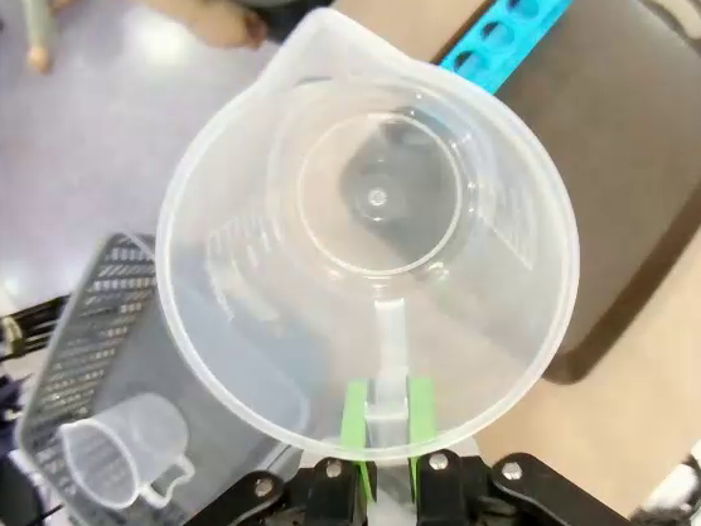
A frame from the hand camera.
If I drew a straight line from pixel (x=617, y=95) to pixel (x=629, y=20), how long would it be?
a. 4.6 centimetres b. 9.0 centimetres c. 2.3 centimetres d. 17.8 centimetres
b
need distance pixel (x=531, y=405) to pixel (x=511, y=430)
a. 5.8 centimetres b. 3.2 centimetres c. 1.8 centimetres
b
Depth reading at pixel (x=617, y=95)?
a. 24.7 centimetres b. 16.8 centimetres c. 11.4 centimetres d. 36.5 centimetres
d
